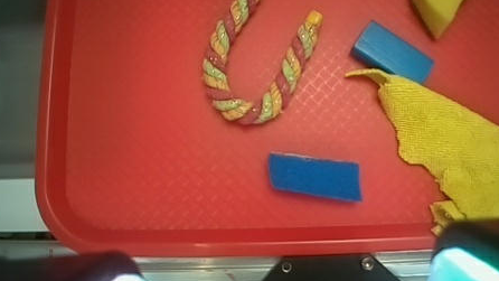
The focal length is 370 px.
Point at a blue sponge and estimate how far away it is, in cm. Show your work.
Location: (328, 178)
Edges: (269, 170), (358, 183)
Apparent span = √((358 - 269)² + (183 - 170)²) = 90 px
True span ≈ 6.6 cm
Depth = focal length · true span / apparent span = 370 · 6.6 / 90 = 27.1 cm
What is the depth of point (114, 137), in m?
0.30
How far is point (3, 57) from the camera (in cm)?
31.4
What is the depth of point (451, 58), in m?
0.30
